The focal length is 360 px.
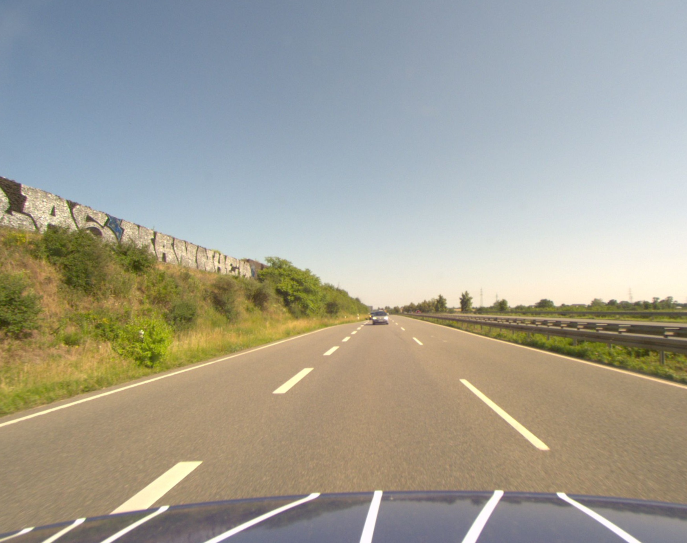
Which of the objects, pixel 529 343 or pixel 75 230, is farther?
pixel 75 230

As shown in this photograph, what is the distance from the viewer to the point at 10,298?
11.0 m

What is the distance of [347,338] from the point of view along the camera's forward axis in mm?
21472

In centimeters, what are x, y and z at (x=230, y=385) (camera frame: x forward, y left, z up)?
(863, 267, -277)

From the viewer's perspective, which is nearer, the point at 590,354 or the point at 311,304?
the point at 590,354

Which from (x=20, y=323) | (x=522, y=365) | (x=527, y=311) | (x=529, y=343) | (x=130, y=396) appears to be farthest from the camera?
(x=527, y=311)

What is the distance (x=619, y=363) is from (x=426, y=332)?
15.5 meters

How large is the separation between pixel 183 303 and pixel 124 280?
4016 mm

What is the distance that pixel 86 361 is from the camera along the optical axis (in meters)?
11.9

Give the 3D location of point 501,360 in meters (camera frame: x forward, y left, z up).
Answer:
(10.09, -4.79, -2.68)

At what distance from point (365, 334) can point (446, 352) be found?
12.1 meters

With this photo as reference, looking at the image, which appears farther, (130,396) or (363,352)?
(363,352)

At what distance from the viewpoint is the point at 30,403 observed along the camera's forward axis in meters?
7.09

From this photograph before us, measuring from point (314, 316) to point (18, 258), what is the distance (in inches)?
1317

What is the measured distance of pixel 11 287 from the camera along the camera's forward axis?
11.3m

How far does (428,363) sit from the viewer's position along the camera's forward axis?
1020 centimetres

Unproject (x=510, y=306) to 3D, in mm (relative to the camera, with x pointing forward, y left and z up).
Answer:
(57444, -28451, -5984)

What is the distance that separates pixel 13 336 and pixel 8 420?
6.28m

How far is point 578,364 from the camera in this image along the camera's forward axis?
8.84 metres

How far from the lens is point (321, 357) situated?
13046 mm

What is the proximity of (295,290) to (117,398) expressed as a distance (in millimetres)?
36166

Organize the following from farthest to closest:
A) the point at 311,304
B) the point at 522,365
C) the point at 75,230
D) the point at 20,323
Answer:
the point at 311,304
the point at 75,230
the point at 20,323
the point at 522,365

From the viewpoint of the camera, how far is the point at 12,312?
36.5ft
